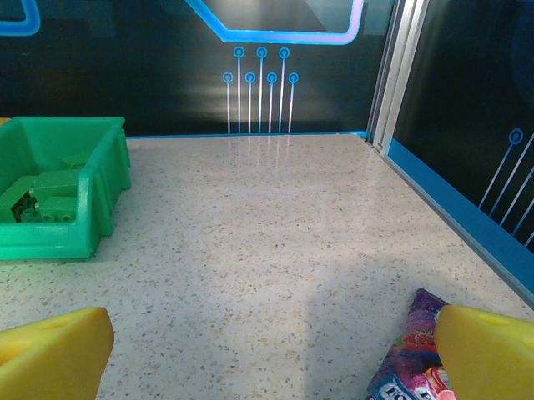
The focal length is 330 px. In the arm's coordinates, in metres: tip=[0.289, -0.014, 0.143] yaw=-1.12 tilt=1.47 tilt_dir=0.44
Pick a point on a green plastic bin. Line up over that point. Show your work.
Green plastic bin: pixel (36, 143)
Where the gripper would land: below the image
Error right in the image ≈ -0.268 m
Error up in the image ≈ 0.293 m
Image right, in the arm's axes = (cos(yaw), sin(yaw)) = (cos(-1.12), sin(-1.12)) = (0.436, -0.900)
Image up, in the arm's axes = (-sin(yaw), cos(yaw)) = (0.900, 0.436)
Move = error right * image right + error up * image up = -0.268 * (0.436, -0.900) + 0.293 * (0.900, 0.436) = (0.147, 0.369) m
Goal = tip + move = (0.289, -0.014) + (0.147, 0.369) = (0.436, 0.355) m
Length of the move = sqrt(0.147^2 + 0.369^2) = 0.397 m
Lined up already (within 0.02 m)? 0.397 >= 0.02, so no
